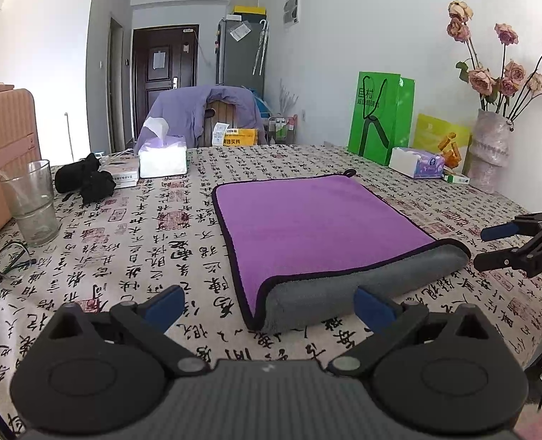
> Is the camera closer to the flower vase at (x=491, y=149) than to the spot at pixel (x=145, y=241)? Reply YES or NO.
NO
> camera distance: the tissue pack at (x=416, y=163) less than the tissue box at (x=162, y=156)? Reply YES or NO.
NO
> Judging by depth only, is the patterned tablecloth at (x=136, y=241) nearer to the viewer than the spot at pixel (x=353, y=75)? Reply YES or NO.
YES
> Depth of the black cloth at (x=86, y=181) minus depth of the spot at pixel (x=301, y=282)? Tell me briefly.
Roughly 15.2 centimetres farther from the camera.
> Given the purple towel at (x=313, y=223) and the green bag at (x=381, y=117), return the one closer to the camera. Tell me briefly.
The purple towel sits closer.
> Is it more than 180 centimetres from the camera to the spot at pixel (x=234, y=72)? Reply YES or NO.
YES
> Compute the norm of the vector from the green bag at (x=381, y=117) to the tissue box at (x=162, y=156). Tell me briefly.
Approximately 58.9 centimetres.
